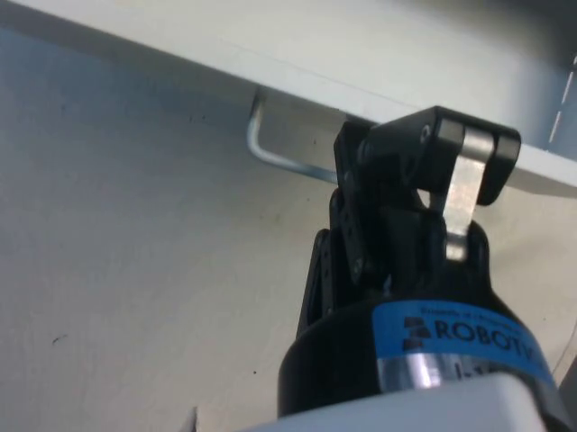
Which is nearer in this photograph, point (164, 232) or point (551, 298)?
point (164, 232)

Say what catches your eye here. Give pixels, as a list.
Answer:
- handle (280, 162)

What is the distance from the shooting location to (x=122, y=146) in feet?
1.748

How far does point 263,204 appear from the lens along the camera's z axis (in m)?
0.568

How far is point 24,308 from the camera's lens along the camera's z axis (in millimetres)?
531

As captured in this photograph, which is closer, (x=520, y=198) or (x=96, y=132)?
(x=96, y=132)

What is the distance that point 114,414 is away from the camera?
56.0cm

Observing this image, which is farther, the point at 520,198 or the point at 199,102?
the point at 520,198

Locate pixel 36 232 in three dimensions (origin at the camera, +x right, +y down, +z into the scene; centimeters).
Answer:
(-24.1, 0.7, 52.6)

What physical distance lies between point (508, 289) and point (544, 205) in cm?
10.4

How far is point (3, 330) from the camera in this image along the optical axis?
530 millimetres

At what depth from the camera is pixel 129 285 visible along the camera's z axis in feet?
1.802

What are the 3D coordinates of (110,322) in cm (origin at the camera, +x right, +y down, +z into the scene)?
(-17.9, 9.7, 54.9)

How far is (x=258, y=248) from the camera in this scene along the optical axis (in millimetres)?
572

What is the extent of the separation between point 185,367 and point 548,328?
42.3 centimetres

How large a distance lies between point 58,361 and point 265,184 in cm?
27.0

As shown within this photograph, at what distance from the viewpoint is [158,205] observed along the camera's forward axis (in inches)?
21.50

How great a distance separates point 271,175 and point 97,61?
0.648 ft
